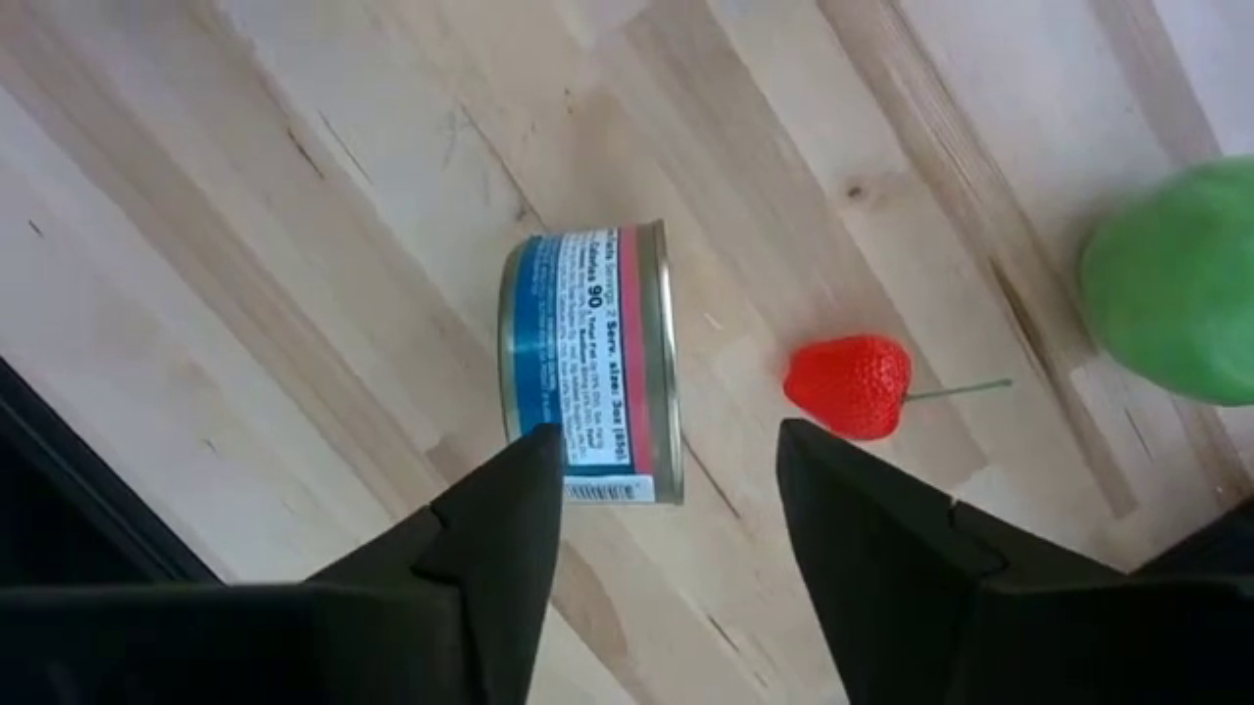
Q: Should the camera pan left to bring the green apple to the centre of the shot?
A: no
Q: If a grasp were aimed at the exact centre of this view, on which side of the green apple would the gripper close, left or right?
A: left
